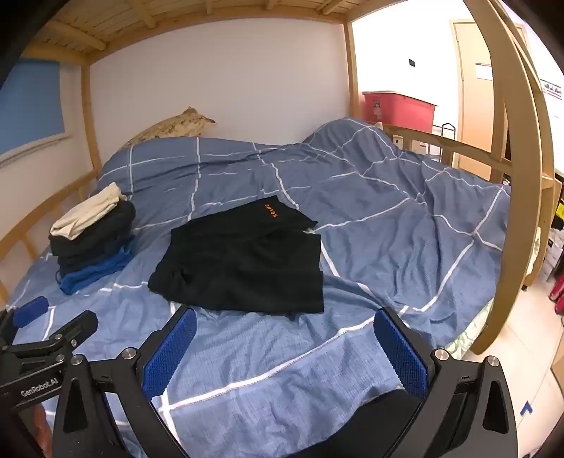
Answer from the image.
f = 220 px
What distance separates pixel (164,264) from pixel (170,308) (cm)?
11.4 centimeters

Is pixel (164,264) farther from the camera than pixel (237,153)? Yes or no?
no

Camera distance of pixel (170,308) (cm)?
31.2 centimeters

